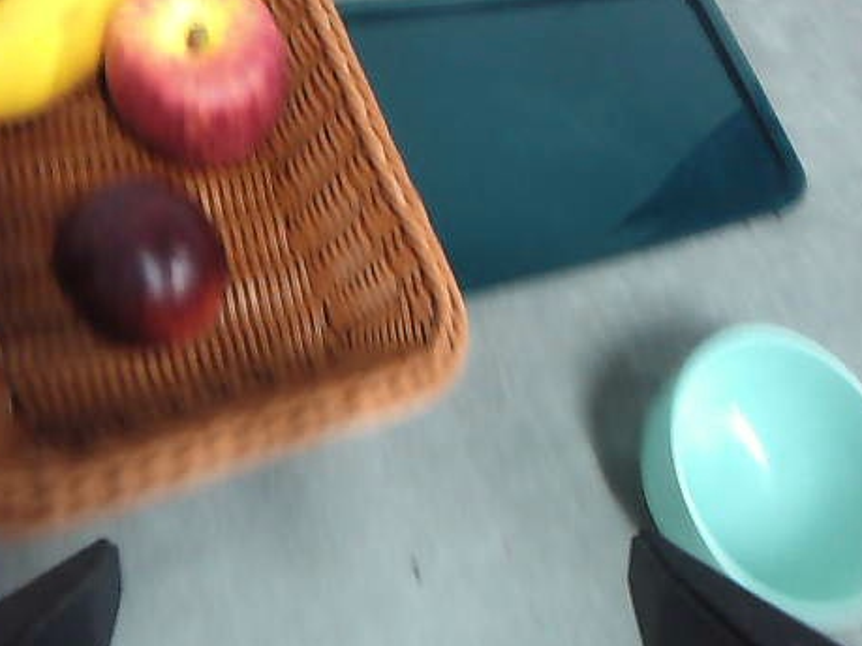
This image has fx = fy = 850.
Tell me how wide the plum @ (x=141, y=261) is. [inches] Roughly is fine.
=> 2 in.
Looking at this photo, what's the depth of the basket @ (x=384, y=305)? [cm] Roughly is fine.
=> 34 cm.
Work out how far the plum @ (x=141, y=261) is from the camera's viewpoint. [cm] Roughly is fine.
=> 29 cm.
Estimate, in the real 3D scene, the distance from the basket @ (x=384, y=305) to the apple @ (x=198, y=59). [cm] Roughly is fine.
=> 12 cm.
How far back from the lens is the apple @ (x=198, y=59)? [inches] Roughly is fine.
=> 12 in.
